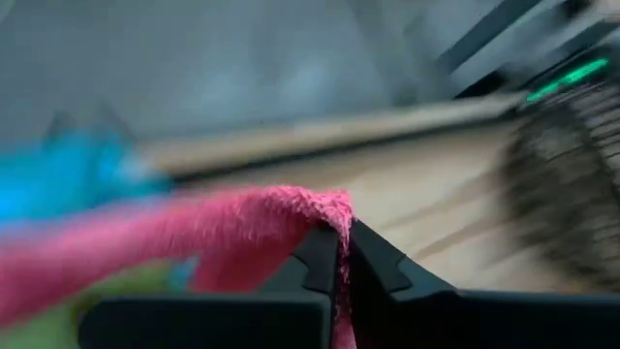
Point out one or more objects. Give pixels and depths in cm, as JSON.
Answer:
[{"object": "pink towel", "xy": [329, 207], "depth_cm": 9.7}]

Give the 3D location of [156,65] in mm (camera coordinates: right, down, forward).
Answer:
(-643, -462, 1288)

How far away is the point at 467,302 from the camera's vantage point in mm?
37

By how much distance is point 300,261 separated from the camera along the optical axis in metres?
0.07

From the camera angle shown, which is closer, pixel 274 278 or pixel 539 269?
pixel 274 278

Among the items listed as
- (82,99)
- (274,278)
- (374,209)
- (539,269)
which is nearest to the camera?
(274,278)

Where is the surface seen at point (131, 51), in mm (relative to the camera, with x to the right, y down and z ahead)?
(-738, -512, 1269)

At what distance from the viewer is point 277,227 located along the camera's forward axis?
105 millimetres

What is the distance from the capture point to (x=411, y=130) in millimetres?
437

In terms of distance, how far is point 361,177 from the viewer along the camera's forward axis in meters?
0.39

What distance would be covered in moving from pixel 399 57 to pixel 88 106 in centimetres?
157.9

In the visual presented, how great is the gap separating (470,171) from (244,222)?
17.50 inches

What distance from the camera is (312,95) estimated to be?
151.5 centimetres

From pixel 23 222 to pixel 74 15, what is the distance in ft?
4.64

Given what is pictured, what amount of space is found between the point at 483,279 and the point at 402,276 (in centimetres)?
41.3

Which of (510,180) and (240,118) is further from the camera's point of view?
(240,118)

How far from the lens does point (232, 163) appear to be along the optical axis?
329 mm

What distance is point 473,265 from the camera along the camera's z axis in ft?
1.34
